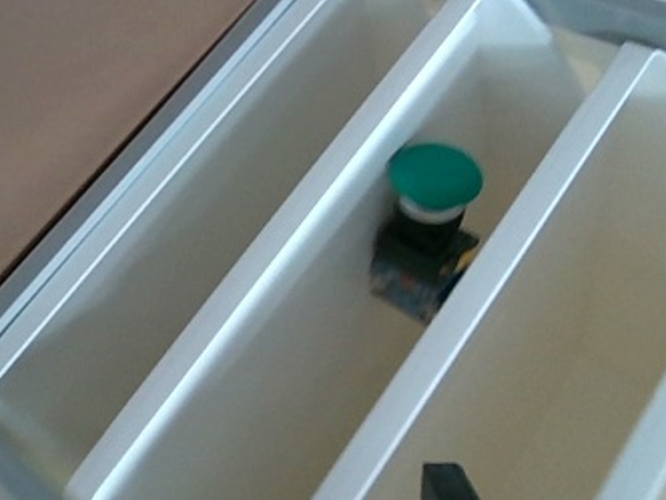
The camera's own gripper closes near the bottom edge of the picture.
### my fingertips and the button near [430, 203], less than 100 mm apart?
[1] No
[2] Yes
1

